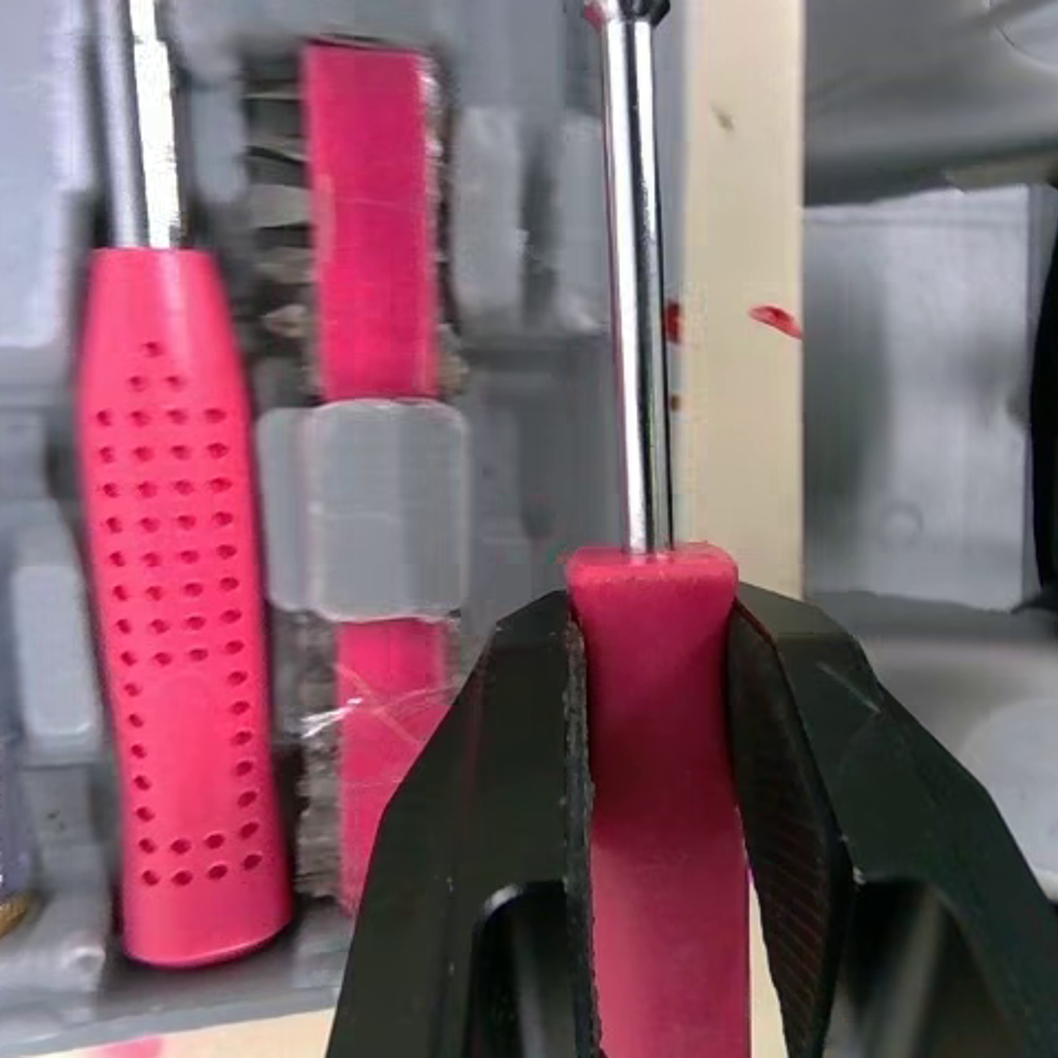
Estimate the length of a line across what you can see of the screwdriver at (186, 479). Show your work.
True span ≈ 2.1 cm
Opposite edges: (85, 488), (252, 474)
Span in pixels = sqrt((252 - 85)^2 + (488 - 474)^2) = 168 px
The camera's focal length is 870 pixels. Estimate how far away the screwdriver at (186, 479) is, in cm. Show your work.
Depth = focal length * true span / span in pixels = 870 * 2.1 / 168 = 10.9 cm
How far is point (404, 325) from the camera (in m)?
0.117
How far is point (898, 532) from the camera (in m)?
0.935
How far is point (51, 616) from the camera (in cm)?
11.8
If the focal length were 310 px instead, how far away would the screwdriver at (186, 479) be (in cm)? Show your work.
Depth = focal length * true span / span in pixels = 310 * 2.1 / 168 = 3.9 cm
